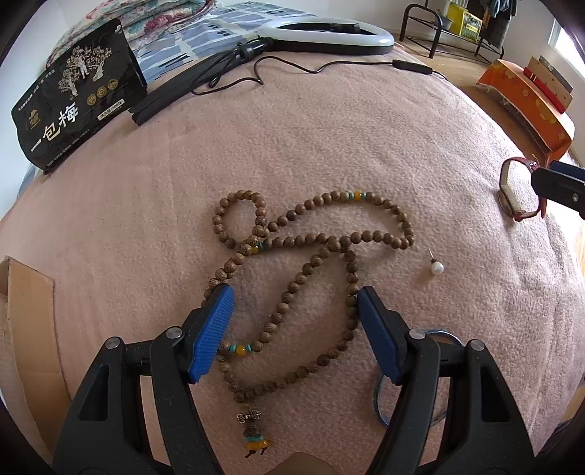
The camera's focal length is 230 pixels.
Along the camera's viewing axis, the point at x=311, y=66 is 9.2 in out.
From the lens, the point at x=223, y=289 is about 4.2 in away.
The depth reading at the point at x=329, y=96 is 7.8 in.
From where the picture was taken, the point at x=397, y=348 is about 2.6 in away.
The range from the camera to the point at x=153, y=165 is 6.7 in.
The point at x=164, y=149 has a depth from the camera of 7.0 in.
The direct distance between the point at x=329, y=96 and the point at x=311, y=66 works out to 3.2 in.
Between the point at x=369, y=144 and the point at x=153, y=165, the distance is 7.5 in.
